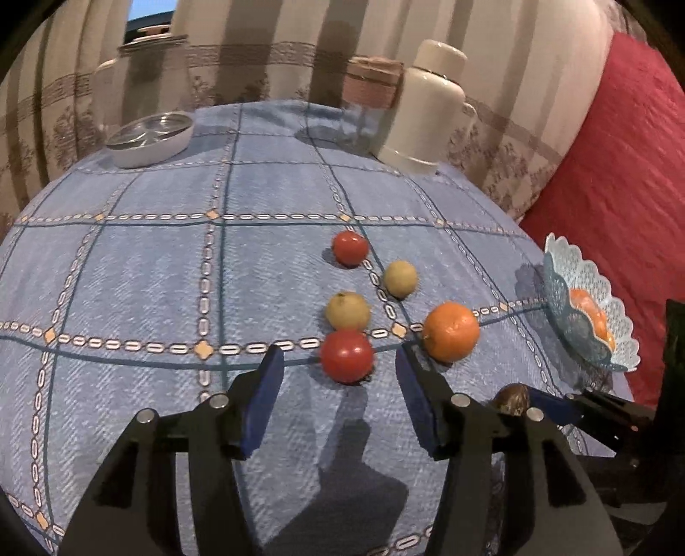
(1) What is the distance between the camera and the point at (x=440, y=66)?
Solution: I'd say 28.3 cm.
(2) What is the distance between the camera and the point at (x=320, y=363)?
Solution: I'd say 14.8 cm.
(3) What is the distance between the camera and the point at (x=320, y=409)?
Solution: I'd say 12.8 cm.
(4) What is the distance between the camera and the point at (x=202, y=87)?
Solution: I'd say 37.1 cm.
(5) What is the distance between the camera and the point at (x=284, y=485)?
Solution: I'd say 9.5 cm.
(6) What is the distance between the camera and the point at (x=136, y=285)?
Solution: I'd say 14.4 cm.
